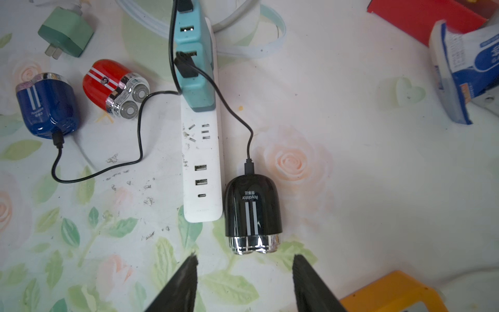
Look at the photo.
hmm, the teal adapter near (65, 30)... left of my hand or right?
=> left
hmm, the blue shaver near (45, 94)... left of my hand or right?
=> left
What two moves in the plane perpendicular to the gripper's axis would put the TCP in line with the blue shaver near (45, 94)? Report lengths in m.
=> 0.235m left, 0.064m up
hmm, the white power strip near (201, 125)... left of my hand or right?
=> left
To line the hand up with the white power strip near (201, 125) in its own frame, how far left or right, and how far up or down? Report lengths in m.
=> 0.049m left, 0.037m up
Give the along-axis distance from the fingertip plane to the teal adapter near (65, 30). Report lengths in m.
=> 0.212m
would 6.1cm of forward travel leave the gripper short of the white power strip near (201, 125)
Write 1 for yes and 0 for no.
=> 1
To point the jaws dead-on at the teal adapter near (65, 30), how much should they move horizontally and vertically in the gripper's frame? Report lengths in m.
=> 0.237m left, 0.131m up
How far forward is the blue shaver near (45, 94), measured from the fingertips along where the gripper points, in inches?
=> 6.0in
